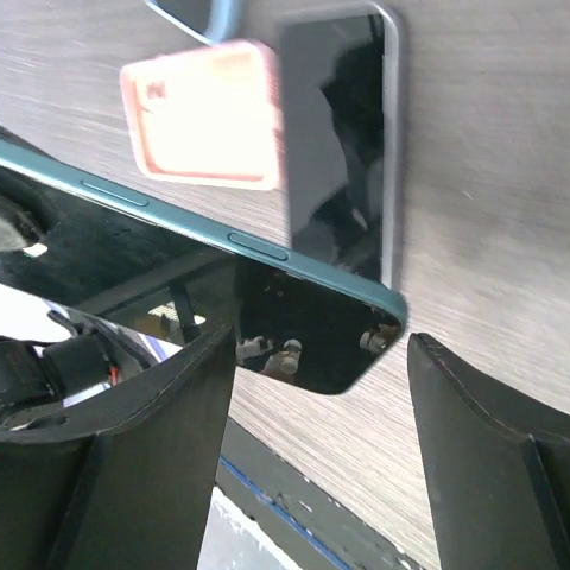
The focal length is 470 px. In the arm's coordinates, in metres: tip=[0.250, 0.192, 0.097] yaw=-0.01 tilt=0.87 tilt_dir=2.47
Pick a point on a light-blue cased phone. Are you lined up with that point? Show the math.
Light-blue cased phone: at (352, 293)
Spot straight below the gripper: (323, 338)
Gap right in the image ≈ 0.010 m
Gap up in the image ≈ 0.019 m
Image right, in the arm's axes = (cos(yaw), sin(yaw)) = (cos(-0.01), sin(-0.01)) = (1.000, -0.010)
Image up, in the arm's axes = (-sin(yaw), cos(yaw)) = (0.010, 1.000)
Move = gap right × image right + gap up × image up = 0.010 × (1.000, -0.010) + 0.019 × (0.010, 1.000) = (0.010, 0.019) m
New position = tip + move = (0.250, 0.192) + (0.010, 0.019) = (0.260, 0.211) m
Distance to move = √(0.010² + 0.019²) = 0.021 m
Lined up (within 0.02 m)? 0.021 ≥ 0.02, so no
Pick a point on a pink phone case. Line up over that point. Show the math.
Pink phone case: at (203, 118)
Spot straight below the gripper: (323, 338)
Gap right in the image ≈ -0.181 m
Gap up in the image ≈ 0.060 m
Image right, in the arm's axes = (cos(yaw), sin(yaw)) = (cos(-0.01), sin(-0.01)) = (1.000, -0.010)
Image up, in the arm's axes = (-sin(yaw), cos(yaw)) = (0.010, 1.000)
Move = gap right × image right + gap up × image up = -0.181 × (1.000, -0.010) + 0.060 × (0.010, 1.000) = (-0.180, 0.062) m
New position = tip + move = (0.250, 0.192) + (-0.180, 0.062) = (0.070, 0.254) m
Distance to move = √((-0.180)² + 0.062²) = 0.190 m
Lined up before the move (within 0.02 m)? 0.190 ≥ 0.02, so no
